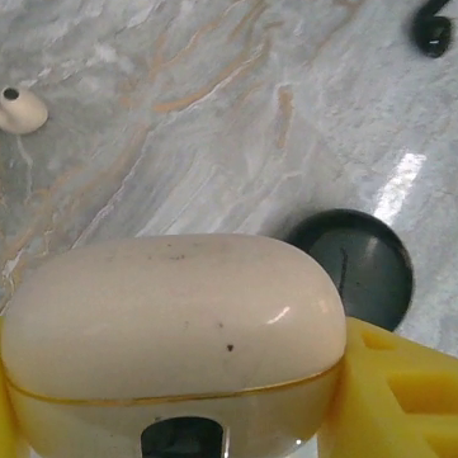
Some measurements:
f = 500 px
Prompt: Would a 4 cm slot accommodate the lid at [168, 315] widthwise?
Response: Yes.

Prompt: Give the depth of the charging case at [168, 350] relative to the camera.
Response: 6.6 cm.

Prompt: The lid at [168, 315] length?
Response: 4.9 cm.

